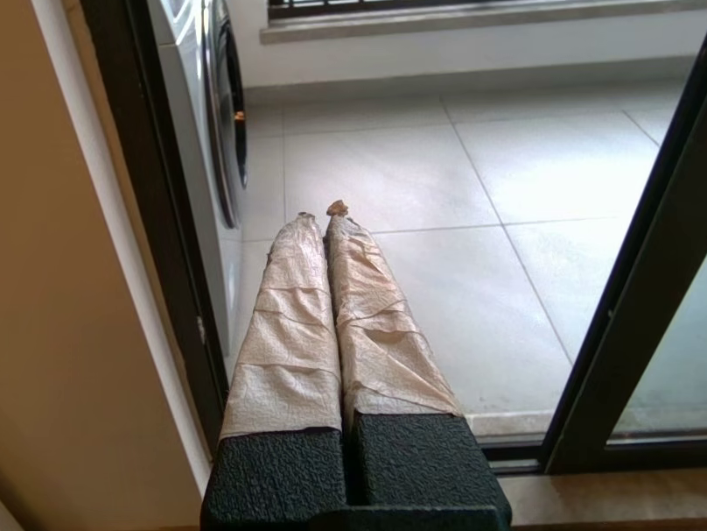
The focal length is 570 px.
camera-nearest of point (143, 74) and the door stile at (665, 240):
Point (143, 74)
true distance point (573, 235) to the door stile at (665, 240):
1016mm
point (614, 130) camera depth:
2160mm
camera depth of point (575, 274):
1556mm
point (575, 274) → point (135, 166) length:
1288mm
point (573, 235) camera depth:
1688mm
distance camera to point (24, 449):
749mm
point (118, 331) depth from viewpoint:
584mm
